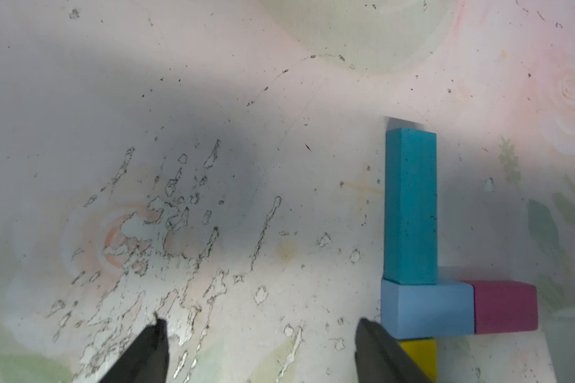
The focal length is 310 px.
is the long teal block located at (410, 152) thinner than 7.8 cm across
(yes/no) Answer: yes
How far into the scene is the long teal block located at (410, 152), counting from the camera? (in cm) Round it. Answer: 19
